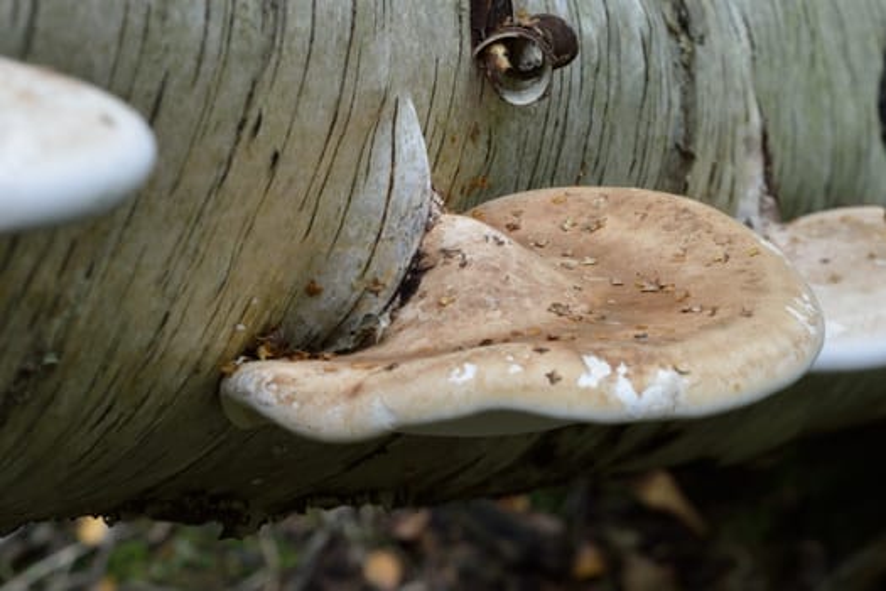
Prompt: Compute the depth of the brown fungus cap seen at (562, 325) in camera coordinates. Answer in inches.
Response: 16.1 inches.

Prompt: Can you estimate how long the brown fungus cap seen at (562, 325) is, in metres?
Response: 0.145 metres.

